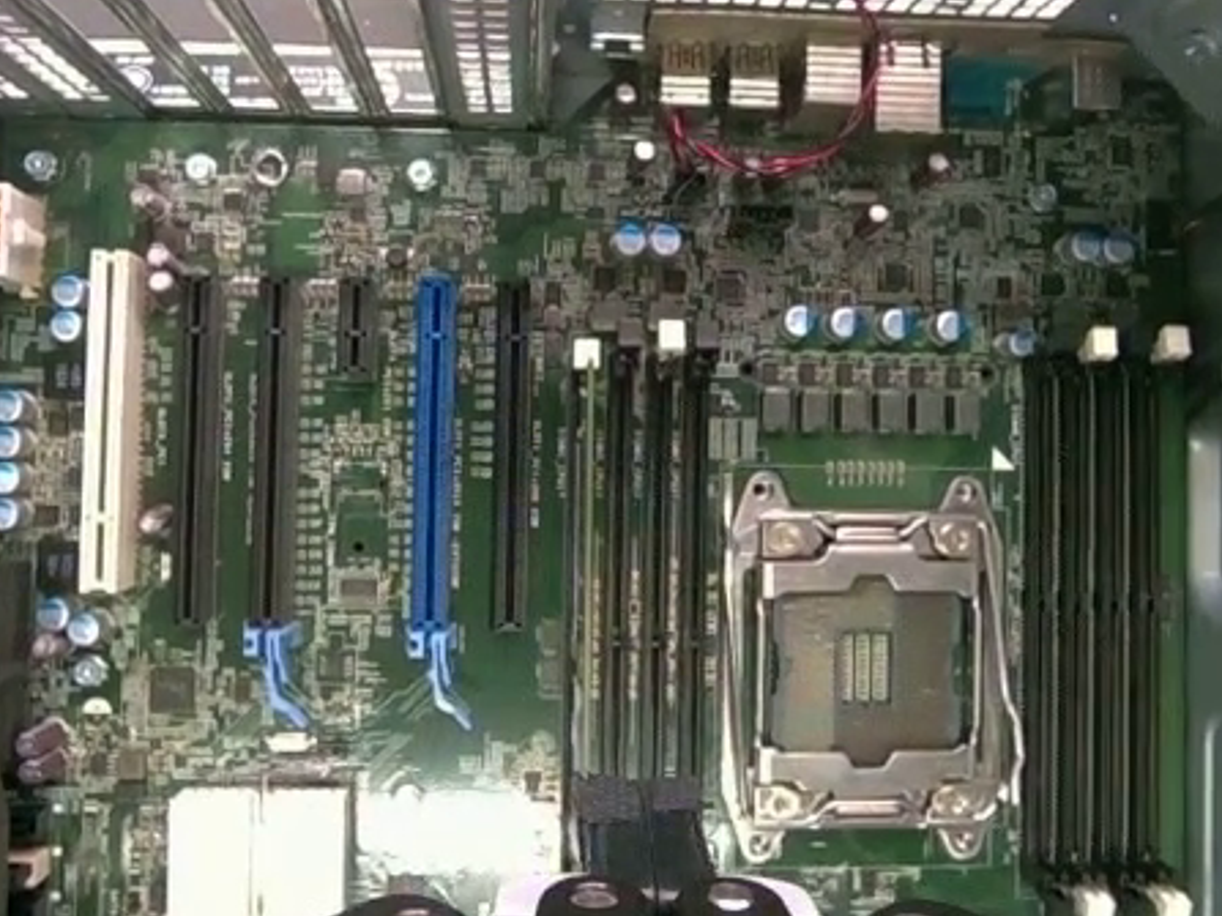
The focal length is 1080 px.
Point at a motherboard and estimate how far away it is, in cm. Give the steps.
Location: (444, 477)
Endpoints: (36, 574), (1180, 536)
Size in the image = sqrt((1180 - 36)**2 + (574 - 536)**2) = 1145 px
True size ~ 30.7 cm
Distance from the camera = focal length * true size / size in the image = 1080 * 30.7 / 1145 = 29.0 cm
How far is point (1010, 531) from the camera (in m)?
0.295
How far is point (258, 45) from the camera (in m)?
0.236
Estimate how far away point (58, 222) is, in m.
0.284
